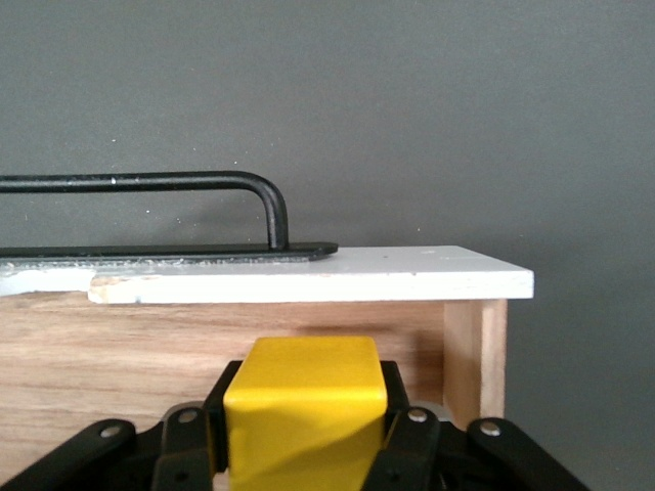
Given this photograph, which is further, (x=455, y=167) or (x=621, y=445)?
(x=621, y=445)

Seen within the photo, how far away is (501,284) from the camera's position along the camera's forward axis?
4.90 inches

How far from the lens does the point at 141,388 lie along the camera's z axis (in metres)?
0.19

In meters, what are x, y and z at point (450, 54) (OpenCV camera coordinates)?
(0.089, -0.142, 0.291)

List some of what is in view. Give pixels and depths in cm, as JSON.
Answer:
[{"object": "block", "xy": [305, 407], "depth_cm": 11.8}]

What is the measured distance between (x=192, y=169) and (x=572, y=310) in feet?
1.05

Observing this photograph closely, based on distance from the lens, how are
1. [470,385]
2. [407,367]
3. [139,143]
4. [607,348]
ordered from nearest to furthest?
1. [470,385]
2. [407,367]
3. [139,143]
4. [607,348]

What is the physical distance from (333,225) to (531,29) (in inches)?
8.13

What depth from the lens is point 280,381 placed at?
0.406 feet

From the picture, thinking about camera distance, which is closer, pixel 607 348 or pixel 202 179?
pixel 202 179

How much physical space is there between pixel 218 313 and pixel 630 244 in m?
0.32

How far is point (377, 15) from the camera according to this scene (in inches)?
11.27

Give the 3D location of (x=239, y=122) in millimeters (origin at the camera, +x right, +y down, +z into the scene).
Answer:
(-67, -93, 293)

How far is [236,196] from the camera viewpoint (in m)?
0.30

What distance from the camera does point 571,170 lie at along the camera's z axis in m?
0.30

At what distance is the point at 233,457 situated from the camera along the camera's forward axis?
0.390ft

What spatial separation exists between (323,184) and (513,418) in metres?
0.25

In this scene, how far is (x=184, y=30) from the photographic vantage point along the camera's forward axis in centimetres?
28.5
